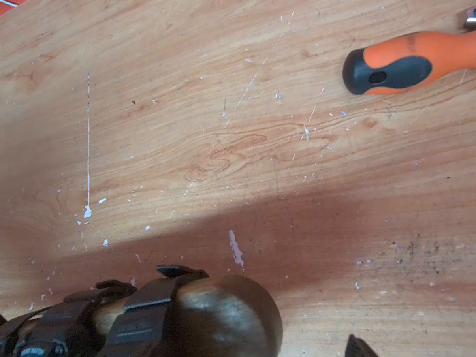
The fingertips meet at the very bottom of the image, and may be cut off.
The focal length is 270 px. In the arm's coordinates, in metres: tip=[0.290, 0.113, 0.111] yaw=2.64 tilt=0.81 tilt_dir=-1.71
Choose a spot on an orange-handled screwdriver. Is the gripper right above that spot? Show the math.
Orange-handled screwdriver: at (402, 63)
Going straight down, the gripper lands at: (270, 345)
Gap right in the image ≈ 0.076 m
Gap up in the image ≈ 0.152 m
Image right, in the arm's axes = (cos(yaw), sin(yaw)) = (cos(2.64), sin(2.64)) = (-0.877, 0.481)
Image up, in the arm's axes = (-sin(yaw), cos(yaw)) = (-0.481, -0.877)
Move = gap right * image right + gap up * image up = 0.076 * (-0.877, 0.481) + 0.152 * (-0.481, -0.877) = (-0.140, -0.097) m
Target = tip + move = (0.290, 0.113) + (-0.140, -0.097) = (0.150, 0.016) m
Length of the move = sqrt((-0.140)^2 + (-0.097)^2) = 0.170 m
Lined up (within 0.02 m)? 0.170 >= 0.02, so no
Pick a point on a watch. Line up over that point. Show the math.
Watch: at (55, 353)
Going straight down, the gripper lands at: (270, 345)
Gap right in the image ≈ -0.100 m
Gap up in the image ≈ -0.008 m
Image right, in the arm's axes = (cos(yaw), sin(yaw)) = (cos(2.64), sin(2.64)) = (-0.877, 0.481)
Image up, in the arm's axes = (-sin(yaw), cos(yaw)) = (-0.481, -0.877)
Move = gap right * image right + gap up * image up = -0.100 * (-0.877, 0.481) + (-0.008) * (-0.481, -0.877) = (0.092, -0.041) m
Target = tip + move = (0.290, 0.113) + (0.092, -0.041) = (0.382, 0.072) m
Length of the move = sqrt(0.092^2 + (-0.041)^2) = 0.101 m
Lined up before the move (within 0.02 m)? 0.101 >= 0.02, so no
